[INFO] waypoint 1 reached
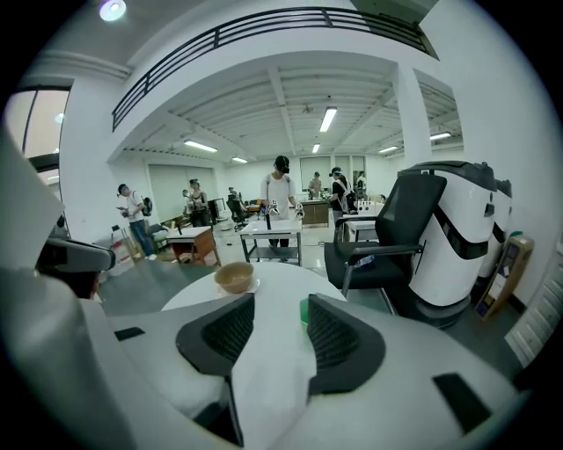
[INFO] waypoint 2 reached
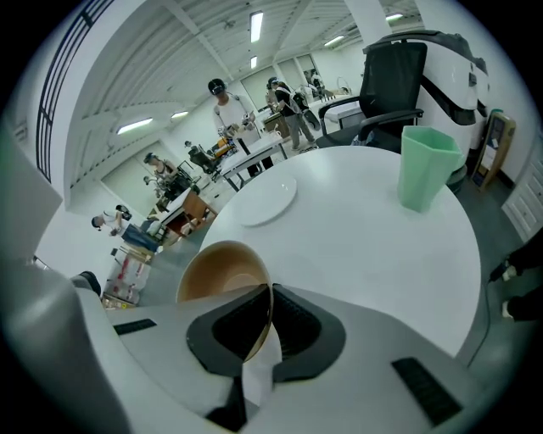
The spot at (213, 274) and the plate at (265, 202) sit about 0.2 meters from each other.
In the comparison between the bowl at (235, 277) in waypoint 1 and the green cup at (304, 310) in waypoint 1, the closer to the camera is the green cup.
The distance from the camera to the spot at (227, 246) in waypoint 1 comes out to 3.0 meters.
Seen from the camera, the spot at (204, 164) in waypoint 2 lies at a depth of 3.2 meters.
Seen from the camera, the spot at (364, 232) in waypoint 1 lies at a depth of 1.3 meters.
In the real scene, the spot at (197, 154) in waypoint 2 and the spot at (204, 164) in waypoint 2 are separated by 0.4 meters, point to point.
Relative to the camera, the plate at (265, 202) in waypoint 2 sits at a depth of 0.3 meters.
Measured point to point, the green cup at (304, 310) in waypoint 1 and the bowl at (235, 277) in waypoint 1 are 0.3 meters apart.
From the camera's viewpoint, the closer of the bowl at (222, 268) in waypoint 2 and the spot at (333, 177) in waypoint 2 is the bowl at (222, 268) in waypoint 2.
